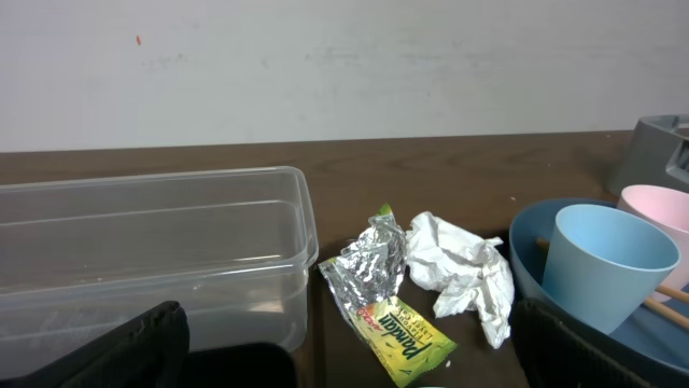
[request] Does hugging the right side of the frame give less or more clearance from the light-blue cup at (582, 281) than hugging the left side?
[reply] less
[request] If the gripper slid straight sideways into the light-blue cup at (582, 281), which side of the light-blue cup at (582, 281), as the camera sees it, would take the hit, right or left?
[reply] left
